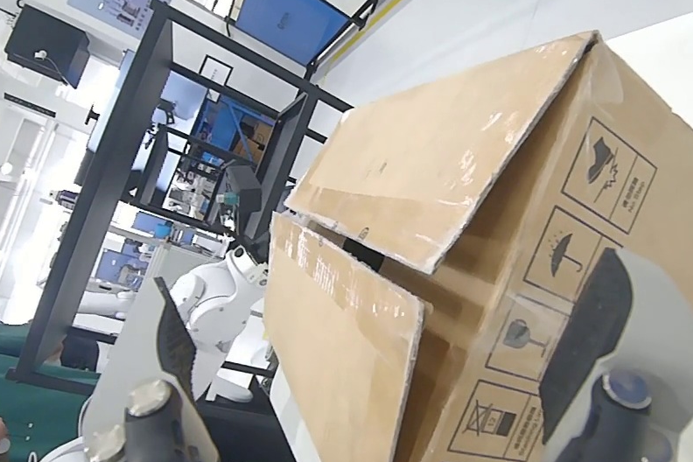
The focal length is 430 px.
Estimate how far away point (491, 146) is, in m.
0.174
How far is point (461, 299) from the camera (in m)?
0.186
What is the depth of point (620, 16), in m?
1.287
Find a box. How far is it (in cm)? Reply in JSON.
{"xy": [483, 188], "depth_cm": 15.9}
